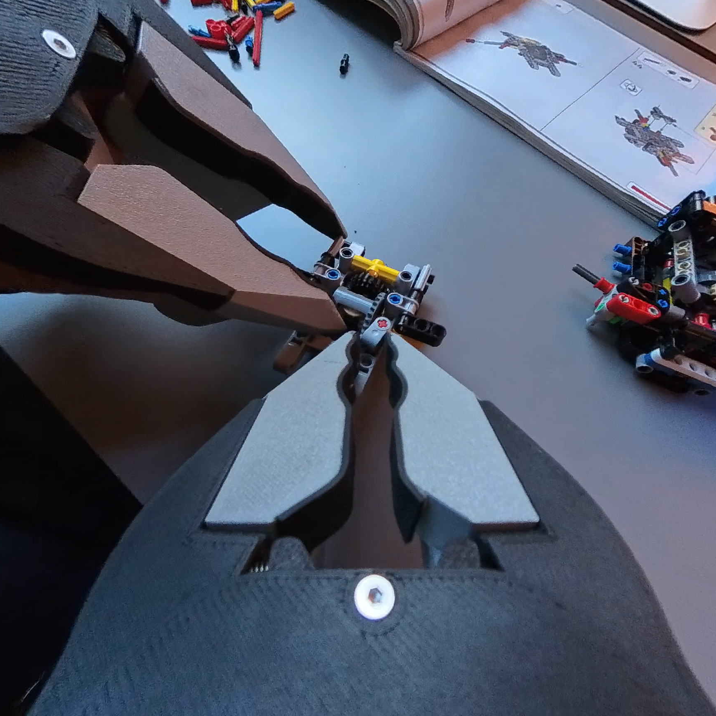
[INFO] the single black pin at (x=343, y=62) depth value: 26 cm
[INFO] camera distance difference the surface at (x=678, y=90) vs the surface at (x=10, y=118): 21 cm
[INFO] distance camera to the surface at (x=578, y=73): 28 cm
